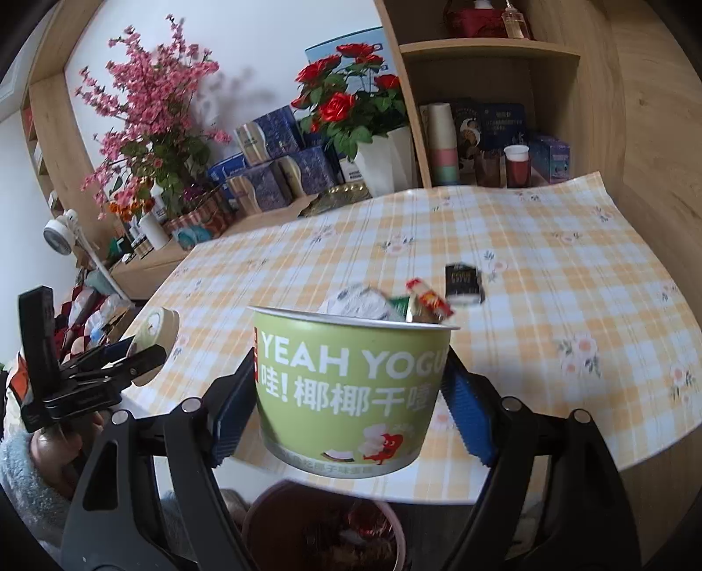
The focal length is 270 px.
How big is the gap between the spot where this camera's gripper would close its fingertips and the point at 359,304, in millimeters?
215

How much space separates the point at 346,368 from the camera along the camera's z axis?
7.0cm

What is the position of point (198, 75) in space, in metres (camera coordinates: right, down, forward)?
(-0.533, -0.716, 0.615)

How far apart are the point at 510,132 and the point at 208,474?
941 mm

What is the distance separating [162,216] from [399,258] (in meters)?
1.402

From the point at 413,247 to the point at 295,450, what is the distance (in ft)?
1.374

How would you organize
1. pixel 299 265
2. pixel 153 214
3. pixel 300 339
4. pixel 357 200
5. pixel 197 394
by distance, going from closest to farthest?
pixel 300 339 → pixel 197 394 → pixel 299 265 → pixel 357 200 → pixel 153 214

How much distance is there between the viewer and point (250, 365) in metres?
0.097

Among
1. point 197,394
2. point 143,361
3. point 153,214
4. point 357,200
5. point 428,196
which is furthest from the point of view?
point 153,214

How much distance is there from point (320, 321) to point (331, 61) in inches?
25.82

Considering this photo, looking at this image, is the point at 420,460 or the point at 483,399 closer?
the point at 483,399

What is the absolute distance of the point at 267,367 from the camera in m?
0.080

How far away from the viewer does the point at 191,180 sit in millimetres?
1025

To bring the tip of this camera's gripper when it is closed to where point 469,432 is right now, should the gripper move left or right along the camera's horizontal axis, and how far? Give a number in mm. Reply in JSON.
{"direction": "right", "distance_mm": 38}

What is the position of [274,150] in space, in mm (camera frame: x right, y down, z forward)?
(-256, -437, 800)

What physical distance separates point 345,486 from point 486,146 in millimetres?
870

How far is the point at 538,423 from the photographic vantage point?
59 millimetres

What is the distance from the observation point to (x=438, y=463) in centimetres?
19.6

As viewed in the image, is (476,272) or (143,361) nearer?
(143,361)

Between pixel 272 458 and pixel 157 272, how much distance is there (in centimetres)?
121.7

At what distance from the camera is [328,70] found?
45.6 centimetres

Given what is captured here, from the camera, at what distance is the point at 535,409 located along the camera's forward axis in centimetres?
19.9

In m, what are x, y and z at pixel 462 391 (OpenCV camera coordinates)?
(0.040, 0.039, 0.085)

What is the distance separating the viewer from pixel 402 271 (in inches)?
16.36

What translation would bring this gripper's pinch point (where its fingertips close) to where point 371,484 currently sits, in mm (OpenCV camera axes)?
(18, 150, 68)

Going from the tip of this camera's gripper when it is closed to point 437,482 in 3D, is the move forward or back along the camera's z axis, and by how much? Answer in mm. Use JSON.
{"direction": "forward", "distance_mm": 53}

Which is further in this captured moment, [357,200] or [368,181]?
[357,200]
